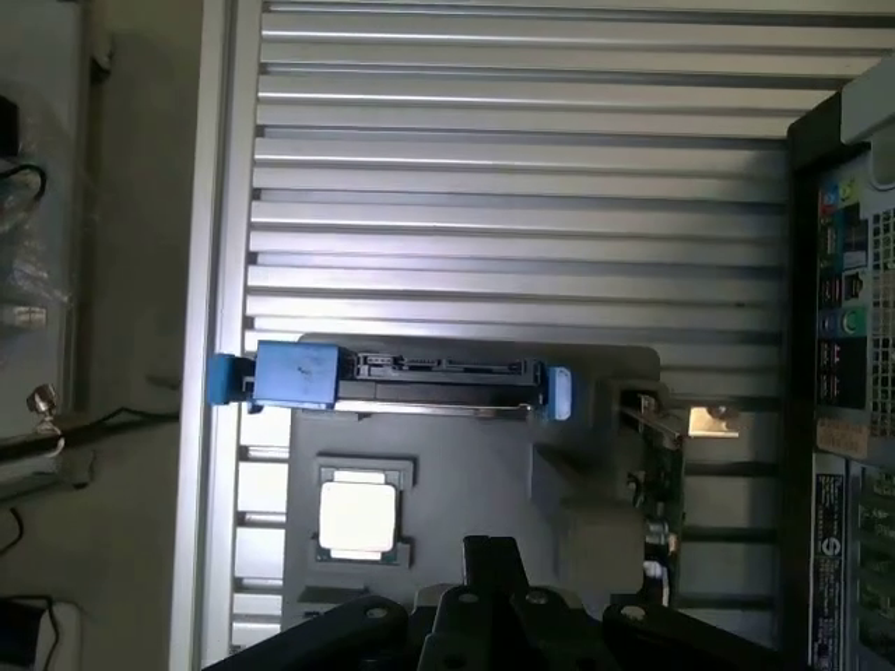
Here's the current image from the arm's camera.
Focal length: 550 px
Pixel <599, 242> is 0 cm above the table.
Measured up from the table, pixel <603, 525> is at 15 cm.
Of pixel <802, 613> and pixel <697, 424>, pixel <802, 613> is lower.
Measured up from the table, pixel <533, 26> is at 0 cm.
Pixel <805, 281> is 2 cm above the table.
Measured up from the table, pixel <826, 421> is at 3 cm.
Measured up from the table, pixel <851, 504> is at 2 cm.
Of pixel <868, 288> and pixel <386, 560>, pixel <386, 560> is lower.
